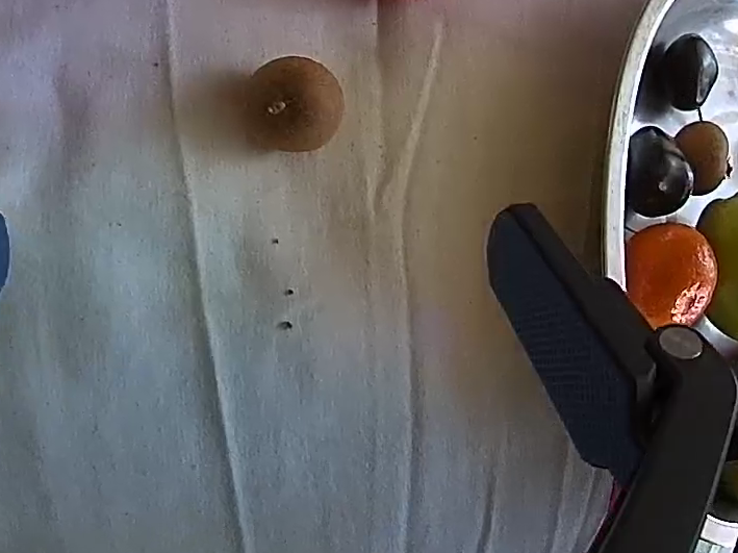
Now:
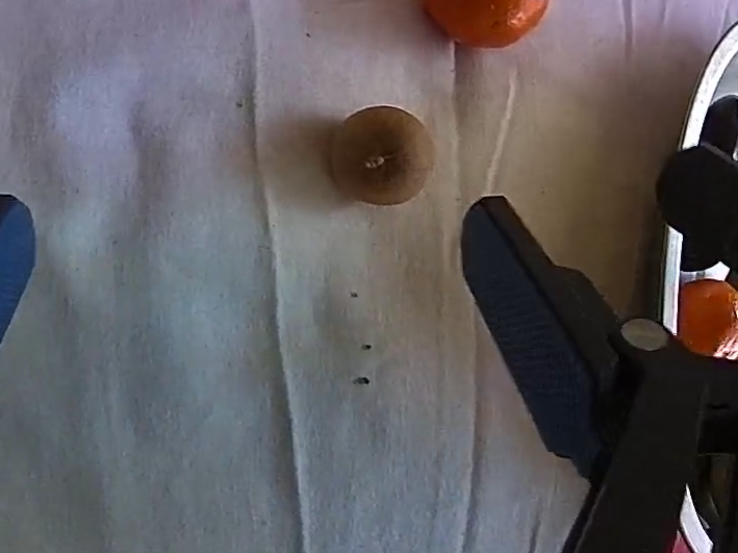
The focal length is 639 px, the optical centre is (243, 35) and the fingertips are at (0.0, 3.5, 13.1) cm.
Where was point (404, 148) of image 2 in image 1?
[305, 93]
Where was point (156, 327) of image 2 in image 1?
[81, 272]
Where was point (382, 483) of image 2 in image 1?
[313, 430]
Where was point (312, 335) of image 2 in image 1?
[234, 281]
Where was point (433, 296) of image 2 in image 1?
[359, 244]
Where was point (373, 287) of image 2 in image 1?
[294, 234]
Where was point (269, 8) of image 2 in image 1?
out of view
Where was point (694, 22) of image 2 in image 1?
out of view
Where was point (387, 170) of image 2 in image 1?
[291, 115]
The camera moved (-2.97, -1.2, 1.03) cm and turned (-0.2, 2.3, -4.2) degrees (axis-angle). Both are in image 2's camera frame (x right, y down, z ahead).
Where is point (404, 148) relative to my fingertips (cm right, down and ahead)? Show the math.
Same point in image 1: (305, 93)
Lens distortion: small
Without the rotation = (305, 93) rotated by (0.2, -2.3, 4.2) degrees = (275, 94)
Parallax in x = 275 - 404 = -129 px
Pixels from centre = 275 - 243 = 32 px
Depth = (focal length · move right - pixels from centre · move ahead) / parallax = (639 · (-2.97) - 32 · 1.03) / (-129) = (-1897.83 - 32.96) / (-129) = -1930.79 / (-129) = 15.0 cm
Right of the camera = (x - centre x) · depth / focal length = (404 - 243) · 15.0 / 639 = 3.8 cm
Down from the camera = (y - centre y) · depth / focal length = (148 - 35) · 15.0 / 639 = 2.7 cm
Offset = (right, down, depth) - fingertips = (3.8, 2.7, 15.0) - (0.0, 3.5, 13.1) = (3.8, -0.8, 1.9) cm
Between the fingers? no
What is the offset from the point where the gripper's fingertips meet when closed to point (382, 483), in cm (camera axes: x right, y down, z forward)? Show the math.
Same point in image 1: (313, 430)
Lens distortion: too large to triangulate
Estimated depth ≈ 12.8 cm
Right of the camera ≈ 3.5 cm
Down from the camera ≈ 11.2 cm
Offset = (right, down, depth) - fingertips = (3.5, 11.2, 12.8) - (0.0, 3.5, 13.1) = (3.5, 7.7, -0.3) cm
Between the fingers? no
